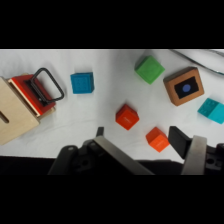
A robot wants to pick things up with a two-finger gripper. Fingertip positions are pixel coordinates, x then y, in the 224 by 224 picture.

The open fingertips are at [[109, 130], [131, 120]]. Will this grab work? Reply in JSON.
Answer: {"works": false, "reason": "finger_hits_object"}

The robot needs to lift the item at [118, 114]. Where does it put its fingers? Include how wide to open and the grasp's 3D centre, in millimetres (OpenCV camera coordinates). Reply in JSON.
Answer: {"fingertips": [[113, 116], [139, 115]], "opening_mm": 88, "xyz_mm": [48, 9, 411]}

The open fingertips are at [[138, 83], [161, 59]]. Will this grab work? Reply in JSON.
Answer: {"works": true}

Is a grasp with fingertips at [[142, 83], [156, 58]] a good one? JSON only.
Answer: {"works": true}

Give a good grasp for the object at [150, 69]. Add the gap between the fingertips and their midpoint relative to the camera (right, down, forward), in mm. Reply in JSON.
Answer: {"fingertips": [[142, 84], [153, 54]], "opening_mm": 86, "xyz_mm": [105, -127, 355]}

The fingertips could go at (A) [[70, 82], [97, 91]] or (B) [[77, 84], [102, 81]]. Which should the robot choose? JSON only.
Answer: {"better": "A", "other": "finger_hits_object"}

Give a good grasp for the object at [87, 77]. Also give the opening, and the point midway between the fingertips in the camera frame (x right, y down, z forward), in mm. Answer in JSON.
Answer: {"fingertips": [[68, 78], [97, 82]], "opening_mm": 89, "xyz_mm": [-89, -102, 373]}

